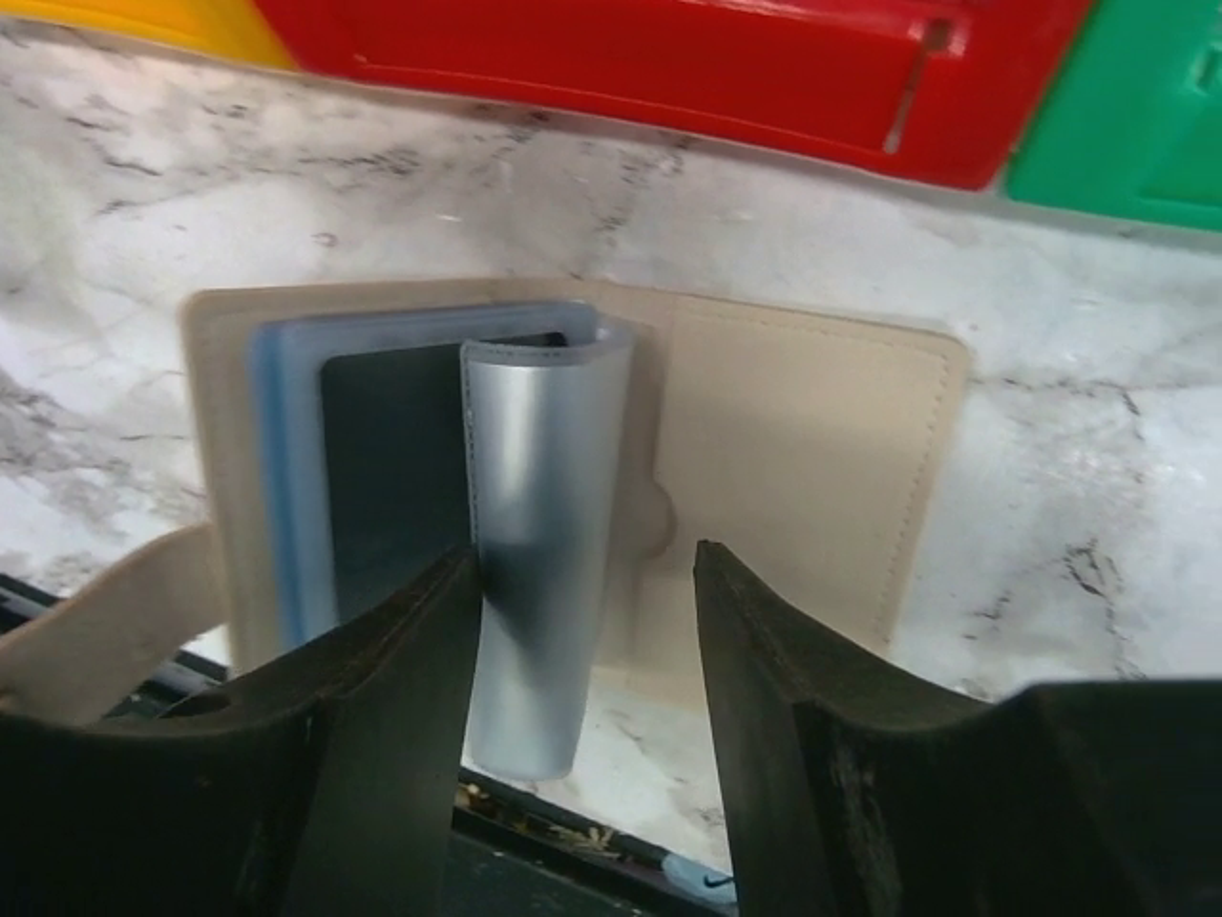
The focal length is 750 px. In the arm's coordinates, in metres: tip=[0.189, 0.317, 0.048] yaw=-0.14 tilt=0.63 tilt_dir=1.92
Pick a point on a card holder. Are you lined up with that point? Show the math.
Card holder: pixel (802, 459)
Where the gripper would land if lowered vertically: (588, 557)
Offset right in the image ≈ 0.038 m
Offset up in the image ≈ 0.013 m
Image right, in the arm's axes = (cos(yaw), sin(yaw)) = (cos(-0.14), sin(-0.14)) = (0.990, -0.140)
Image up, in the arm's axes = (-sin(yaw), cos(yaw)) = (0.140, 0.990)
Move = offset right * image right + offset up * image up = 0.038 * (0.990, -0.140) + 0.013 * (0.140, 0.990) = (0.039, 0.008) m
New position = tip + move = (0.189, 0.317) + (0.039, 0.008) = (0.228, 0.325) m
Length of the move = sqrt(0.039^2 + 0.008^2) = 0.040 m
Lined up (within 0.02 m)? 0.040 >= 0.02, so no
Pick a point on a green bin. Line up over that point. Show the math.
Green bin: pixel (1127, 115)
Where the gripper would land if lowered vertically: (588, 557)
Offset right in the image ≈ 0.076 m
Offset up in the image ≈ 0.075 m
Image right, in the arm's axes = (cos(yaw), sin(yaw)) = (cos(-0.14), sin(-0.14)) = (0.990, -0.140)
Image up, in the arm's axes = (-sin(yaw), cos(yaw)) = (0.140, 0.990)
Move = offset right * image right + offset up * image up = 0.076 * (0.990, -0.140) + 0.075 * (0.140, 0.990) = (0.086, 0.064) m
New position = tip + move = (0.189, 0.317) + (0.086, 0.064) = (0.275, 0.381) m
Length of the move = sqrt(0.086^2 + 0.064^2) = 0.107 m
Lined up to begin with (within 0.02 m)? 0.107 >= 0.02, so no
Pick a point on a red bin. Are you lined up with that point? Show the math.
Red bin: pixel (631, 77)
Where the gripper would land if lowered vertically: (588, 557)
Offset right in the image ≈ 0.012 m
Offset up in the image ≈ 0.085 m
Image right, in the arm's axes = (cos(yaw), sin(yaw)) = (cos(-0.14), sin(-0.14)) = (0.990, -0.140)
Image up, in the arm's axes = (-sin(yaw), cos(yaw)) = (0.140, 0.990)
Move = offset right * image right + offset up * image up = 0.012 * (0.990, -0.140) + 0.085 * (0.140, 0.990) = (0.024, 0.082) m
New position = tip + move = (0.189, 0.317) + (0.024, 0.082) = (0.213, 0.399) m
Length of the move = sqrt(0.024^2 + 0.082^2) = 0.085 m
Lined up (within 0.02 m)? 0.085 >= 0.02, so no
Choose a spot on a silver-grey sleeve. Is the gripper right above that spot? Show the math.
Silver-grey sleeve: pixel (545, 440)
Where the gripper would land if lowered vertically: (588, 557)
Offset right in the image ≈ -0.006 m
Offset up in the image ≈ 0.025 m
Image right, in the arm's axes = (cos(yaw), sin(yaw)) = (cos(-0.14), sin(-0.14)) = (0.990, -0.140)
Image up, in the arm's axes = (-sin(yaw), cos(yaw)) = (0.140, 0.990)
Move = offset right * image right + offset up * image up = -0.006 * (0.990, -0.140) + 0.025 * (0.140, 0.990) = (-0.002, 0.026) m
New position = tip + move = (0.189, 0.317) + (-0.002, 0.026) = (0.187, 0.343) m
Length of the move = sqrt((-0.002)^2 + 0.026^2) = 0.026 m
Lined up (within 0.02 m)? 0.026 >= 0.02, so no
